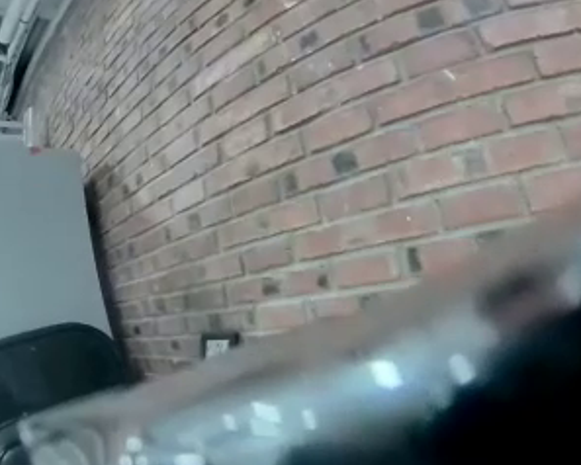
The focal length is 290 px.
<question>which one is more distant point (413, 112) or point (34, 202)</question>
<answer>Point (34, 202).</answer>
<question>What depth does the camera see point (268, 71) at?</question>
<answer>0.54 meters.</answer>
<question>How far does the camera sit from point (331, 22)?</question>
<answer>0.47 meters.</answer>
<question>Determine whether point (425, 118) is located at a distance greater than 0.7 meters from the camera.</question>
<answer>Nope.</answer>
<question>How much distance separates the camera from point (14, 397)?</question>
<answer>0.46 meters.</answer>
